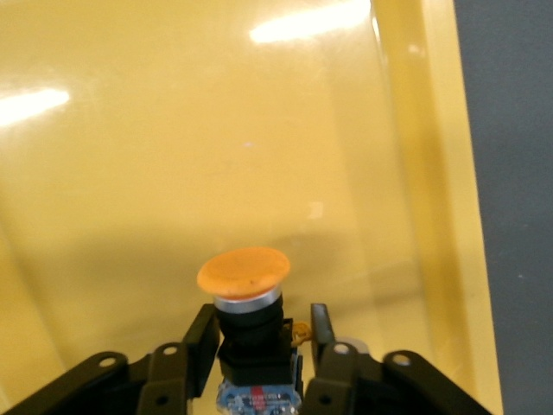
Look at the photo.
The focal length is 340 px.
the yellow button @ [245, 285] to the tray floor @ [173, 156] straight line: 0.085 meters
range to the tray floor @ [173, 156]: 0.173 meters
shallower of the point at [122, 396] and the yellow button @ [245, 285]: the point at [122, 396]
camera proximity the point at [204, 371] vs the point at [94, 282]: the point at [204, 371]
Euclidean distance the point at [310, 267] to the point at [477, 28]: 0.155 meters
